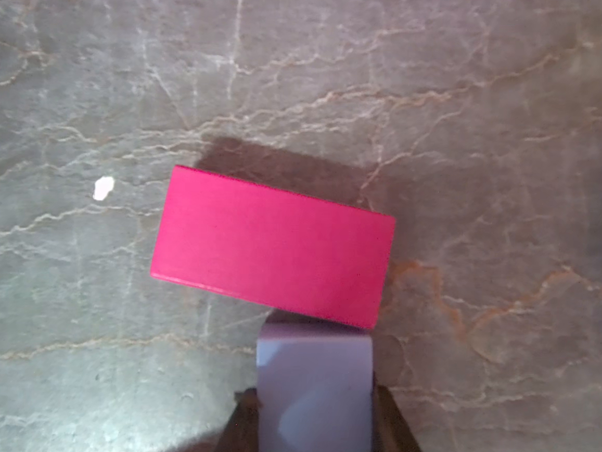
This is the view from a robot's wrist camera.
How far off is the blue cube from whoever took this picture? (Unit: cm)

9.2

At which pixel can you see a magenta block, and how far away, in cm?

(272, 244), 9.2 cm

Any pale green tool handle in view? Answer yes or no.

no

